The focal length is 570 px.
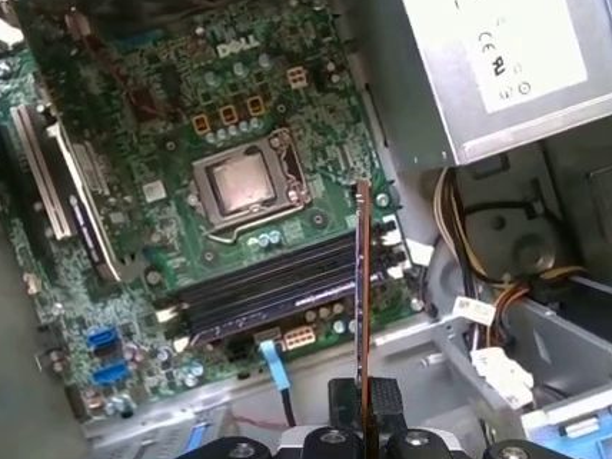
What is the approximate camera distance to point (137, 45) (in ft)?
1.185

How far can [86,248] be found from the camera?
302 mm

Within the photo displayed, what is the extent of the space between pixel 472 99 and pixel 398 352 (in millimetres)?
218

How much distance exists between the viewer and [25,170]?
0.362 metres

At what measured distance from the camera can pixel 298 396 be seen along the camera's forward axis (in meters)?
0.396

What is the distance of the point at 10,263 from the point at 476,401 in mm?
298

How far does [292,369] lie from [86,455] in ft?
0.485

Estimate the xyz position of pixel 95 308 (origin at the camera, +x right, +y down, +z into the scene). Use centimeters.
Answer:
(-13.8, 5.2, 37.3)

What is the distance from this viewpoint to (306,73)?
0.359m

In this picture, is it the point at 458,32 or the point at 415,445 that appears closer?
the point at 415,445

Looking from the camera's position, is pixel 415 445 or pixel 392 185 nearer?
pixel 415 445

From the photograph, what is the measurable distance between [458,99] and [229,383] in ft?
0.834

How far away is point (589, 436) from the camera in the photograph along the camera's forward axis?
0.735 ft

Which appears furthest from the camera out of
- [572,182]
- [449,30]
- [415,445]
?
[572,182]

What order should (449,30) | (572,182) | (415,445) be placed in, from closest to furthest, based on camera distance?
(415,445)
(449,30)
(572,182)

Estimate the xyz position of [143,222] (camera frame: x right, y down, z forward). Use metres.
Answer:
(-0.103, -0.005, 0.361)

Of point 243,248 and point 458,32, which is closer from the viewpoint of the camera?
point 458,32

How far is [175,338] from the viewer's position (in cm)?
35.6

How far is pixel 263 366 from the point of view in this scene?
38.6cm

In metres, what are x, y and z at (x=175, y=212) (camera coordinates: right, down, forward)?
(-0.085, -0.011, 0.369)

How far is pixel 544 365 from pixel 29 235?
32.7 cm

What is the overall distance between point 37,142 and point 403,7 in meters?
0.247

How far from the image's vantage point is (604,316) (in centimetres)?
26.4
